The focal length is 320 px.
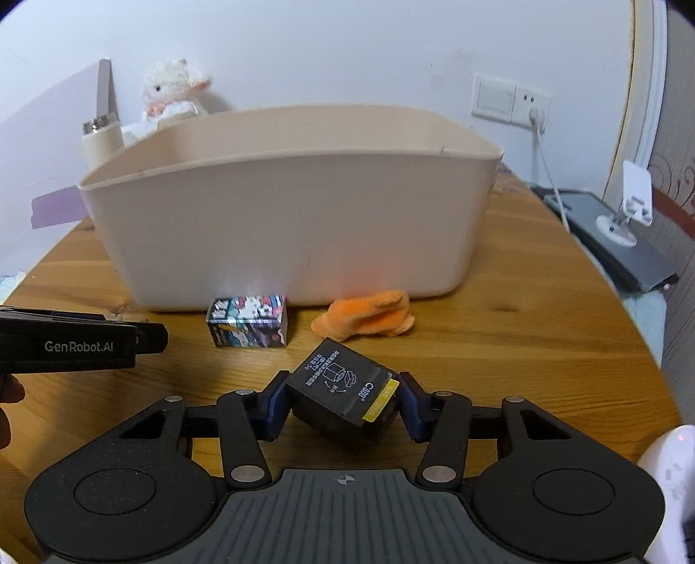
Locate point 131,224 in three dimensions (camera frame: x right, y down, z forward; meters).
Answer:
(-0.131, -0.049, 0.161)

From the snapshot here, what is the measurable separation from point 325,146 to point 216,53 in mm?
417

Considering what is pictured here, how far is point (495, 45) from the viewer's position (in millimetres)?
420

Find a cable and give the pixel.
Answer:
[534,114]

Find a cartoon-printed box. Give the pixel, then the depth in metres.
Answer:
(248, 320), 0.194 metres

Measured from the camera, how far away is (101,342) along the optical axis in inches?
4.36

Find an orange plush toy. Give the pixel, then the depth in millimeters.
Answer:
[369,319], 210 millimeters

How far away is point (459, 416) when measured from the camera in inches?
3.27

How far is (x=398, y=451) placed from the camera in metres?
0.158

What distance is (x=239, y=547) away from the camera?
3.7 cm

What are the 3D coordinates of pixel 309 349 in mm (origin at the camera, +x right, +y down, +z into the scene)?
(-25, 29, 208)

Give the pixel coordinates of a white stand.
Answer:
[626, 230]

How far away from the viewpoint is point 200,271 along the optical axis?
0.630ft

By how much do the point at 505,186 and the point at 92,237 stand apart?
625mm

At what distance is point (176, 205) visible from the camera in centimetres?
15.6

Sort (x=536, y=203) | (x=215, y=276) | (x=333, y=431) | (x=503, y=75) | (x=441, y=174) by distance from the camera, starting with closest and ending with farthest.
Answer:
(x=333, y=431) → (x=441, y=174) → (x=215, y=276) → (x=536, y=203) → (x=503, y=75)

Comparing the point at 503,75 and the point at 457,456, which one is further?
the point at 503,75

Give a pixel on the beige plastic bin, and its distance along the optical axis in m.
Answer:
(296,208), 0.168 m

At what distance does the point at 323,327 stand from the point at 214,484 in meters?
0.159

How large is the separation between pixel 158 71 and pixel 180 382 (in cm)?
56.5

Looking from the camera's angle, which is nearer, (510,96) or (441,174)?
(441,174)

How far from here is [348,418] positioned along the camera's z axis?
0.363 feet

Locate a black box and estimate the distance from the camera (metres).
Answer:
(343, 386), 0.120 metres
